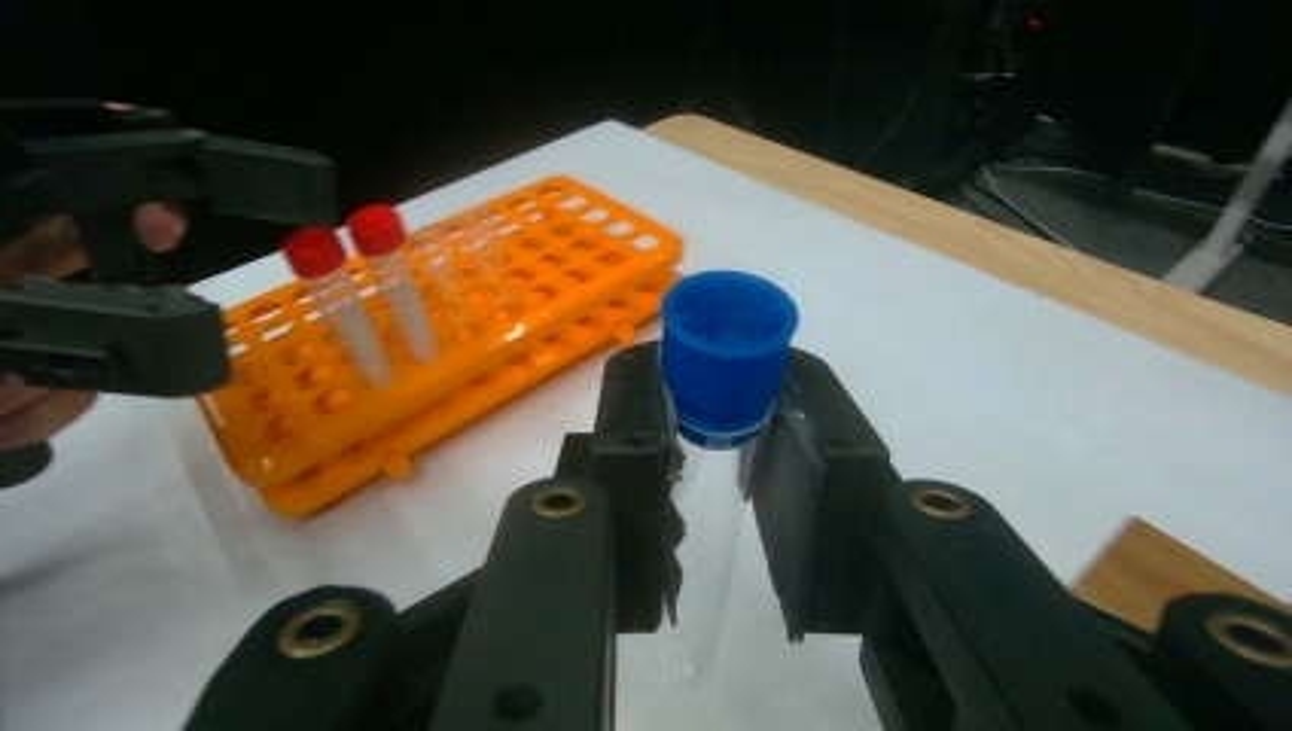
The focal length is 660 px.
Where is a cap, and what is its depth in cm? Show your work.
Pixel: (729, 312)
Edges: (729, 272), (729, 446)
Apparent span = 446 - 272 = 174 px
Actual span ≈ 2.0 cm
Depth = focal length * actual span / apparent span = 660 * 2.0 / 174 = 7.6 cm
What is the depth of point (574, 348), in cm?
34.6
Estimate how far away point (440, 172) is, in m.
1.15
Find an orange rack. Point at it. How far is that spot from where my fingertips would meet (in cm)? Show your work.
Where the fingertips would meet: at (697, 415), depth ≈ 11.2 cm
Orange rack: at (315, 434), depth ≈ 27.0 cm
Ahead = object depth - fingertip depth = 27.0 - 11.2 = 15.8 cm
Right of the fingertips ≈ -14.4 cm
Down from the fingertips ≈ 1.9 cm
Total distance = sqrt(ahead^2 + right^2 + down^2) = sqrt(15.8^2 + (-14.4)^2 + 1.9^2) = 21.5 cm
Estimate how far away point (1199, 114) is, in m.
1.63
